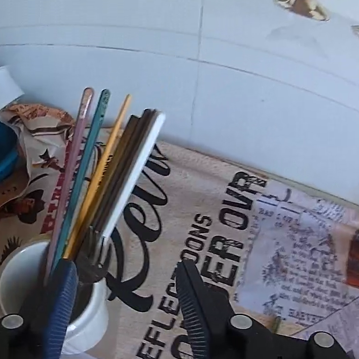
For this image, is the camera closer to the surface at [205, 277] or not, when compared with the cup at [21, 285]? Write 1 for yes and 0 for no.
0
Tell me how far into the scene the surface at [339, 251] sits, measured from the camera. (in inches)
13.6 inches.
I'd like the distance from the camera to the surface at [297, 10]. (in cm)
22.3 centimetres.
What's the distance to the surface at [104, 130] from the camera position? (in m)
0.359 metres.
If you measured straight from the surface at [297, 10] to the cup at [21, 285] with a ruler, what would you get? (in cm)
35.6 centimetres.
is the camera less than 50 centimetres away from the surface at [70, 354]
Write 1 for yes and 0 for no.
1
